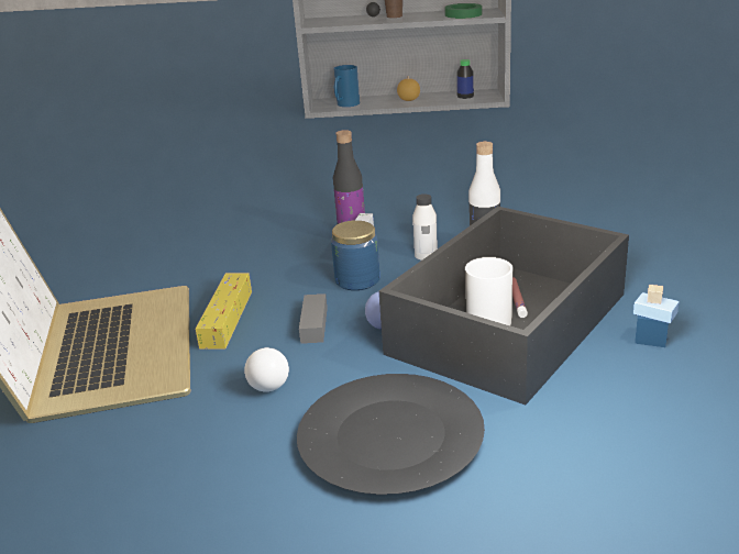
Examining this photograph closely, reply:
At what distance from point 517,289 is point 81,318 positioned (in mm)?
781

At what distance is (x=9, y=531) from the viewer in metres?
1.047

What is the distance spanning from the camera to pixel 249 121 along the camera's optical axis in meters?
2.524

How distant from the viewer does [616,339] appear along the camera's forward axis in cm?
132.7

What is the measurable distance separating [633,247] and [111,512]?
108.0 centimetres

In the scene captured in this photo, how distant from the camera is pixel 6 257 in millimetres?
1381

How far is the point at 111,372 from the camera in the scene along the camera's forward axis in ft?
4.350

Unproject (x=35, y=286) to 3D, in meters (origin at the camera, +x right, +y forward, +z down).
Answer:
(-0.583, 1.461, 0.016)

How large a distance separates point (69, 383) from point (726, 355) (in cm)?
103.5

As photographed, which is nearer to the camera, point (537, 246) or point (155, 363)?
point (155, 363)

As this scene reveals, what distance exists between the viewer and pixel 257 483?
1089mm

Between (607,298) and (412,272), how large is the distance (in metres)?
0.344

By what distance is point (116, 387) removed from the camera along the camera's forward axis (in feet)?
4.227

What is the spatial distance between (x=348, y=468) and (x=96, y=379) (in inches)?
18.47

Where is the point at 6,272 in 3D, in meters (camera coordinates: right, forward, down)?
(-0.590, 1.359, -0.008)

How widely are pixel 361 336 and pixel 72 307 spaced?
55.1cm

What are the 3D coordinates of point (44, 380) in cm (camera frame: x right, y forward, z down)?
(-51.3, 131.9, 16.4)

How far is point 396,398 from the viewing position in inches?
48.06

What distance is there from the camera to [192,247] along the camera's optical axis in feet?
5.732
